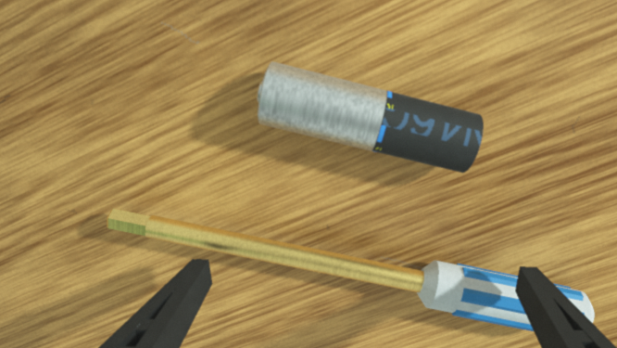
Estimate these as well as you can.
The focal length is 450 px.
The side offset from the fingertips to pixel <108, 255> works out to 3 inches left.
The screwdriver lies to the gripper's right.
